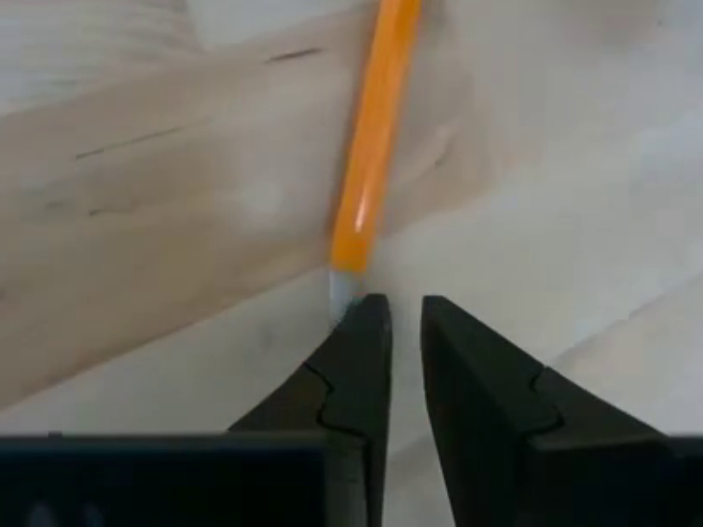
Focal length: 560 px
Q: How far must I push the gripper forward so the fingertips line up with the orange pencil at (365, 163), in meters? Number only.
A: 0.005
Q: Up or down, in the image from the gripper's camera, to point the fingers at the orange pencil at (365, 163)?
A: up
